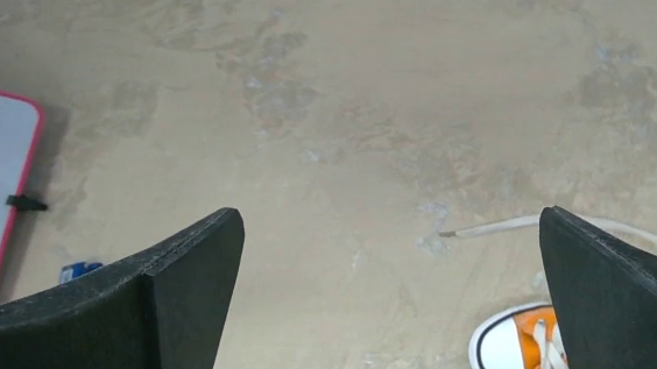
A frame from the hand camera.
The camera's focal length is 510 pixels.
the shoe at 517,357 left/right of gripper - Right.
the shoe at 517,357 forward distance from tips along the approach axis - 6.1 cm.
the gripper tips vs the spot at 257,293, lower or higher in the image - Higher.
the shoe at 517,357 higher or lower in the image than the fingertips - Lower.
